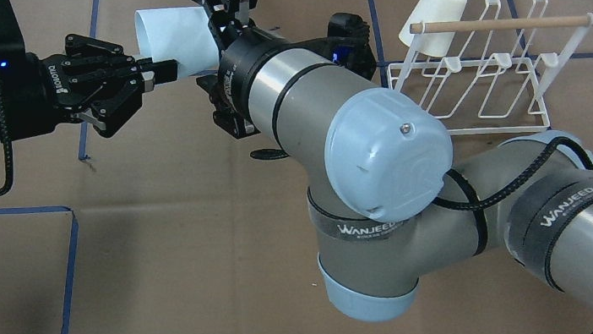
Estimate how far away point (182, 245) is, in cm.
86.3
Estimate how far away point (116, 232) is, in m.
0.873
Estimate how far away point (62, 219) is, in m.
0.893
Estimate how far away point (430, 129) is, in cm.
35.4
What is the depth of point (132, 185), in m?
0.904
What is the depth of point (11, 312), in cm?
83.1
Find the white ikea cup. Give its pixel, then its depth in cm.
(440, 2), 81.9 cm
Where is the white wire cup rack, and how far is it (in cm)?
(498, 76), 94.7 cm
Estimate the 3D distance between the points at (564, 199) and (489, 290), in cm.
45.4
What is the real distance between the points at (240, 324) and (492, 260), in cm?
36.4
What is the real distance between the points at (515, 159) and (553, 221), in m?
0.072
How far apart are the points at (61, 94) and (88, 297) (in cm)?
38.4
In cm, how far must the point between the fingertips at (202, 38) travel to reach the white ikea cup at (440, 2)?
39.9
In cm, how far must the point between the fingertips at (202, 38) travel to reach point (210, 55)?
2.8
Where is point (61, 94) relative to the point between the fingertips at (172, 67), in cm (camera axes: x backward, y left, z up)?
5.4, 9.5, -3.7
